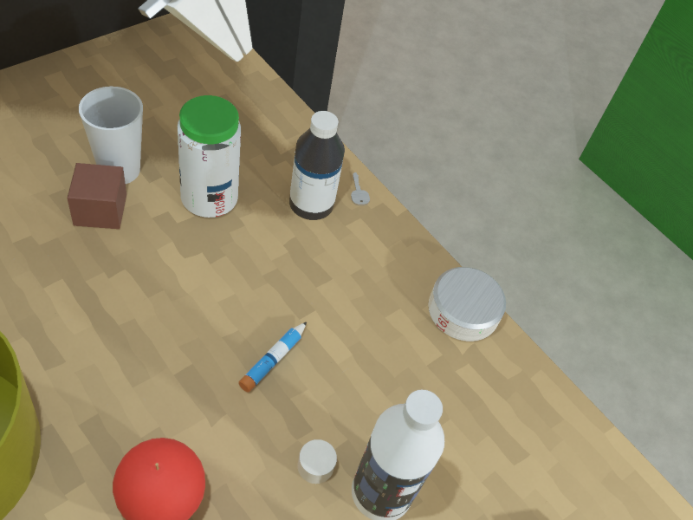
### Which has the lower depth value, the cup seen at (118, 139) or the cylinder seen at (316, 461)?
the cylinder

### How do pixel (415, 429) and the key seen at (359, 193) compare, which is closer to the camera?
pixel (415, 429)

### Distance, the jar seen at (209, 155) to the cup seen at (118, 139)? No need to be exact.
0.11 metres

